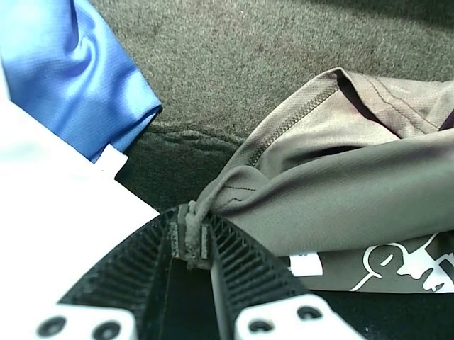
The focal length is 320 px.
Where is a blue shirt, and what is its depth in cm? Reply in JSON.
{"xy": [72, 71], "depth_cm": 18.3}
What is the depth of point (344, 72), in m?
0.21
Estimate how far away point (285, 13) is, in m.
0.21
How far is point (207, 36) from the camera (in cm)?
20.9
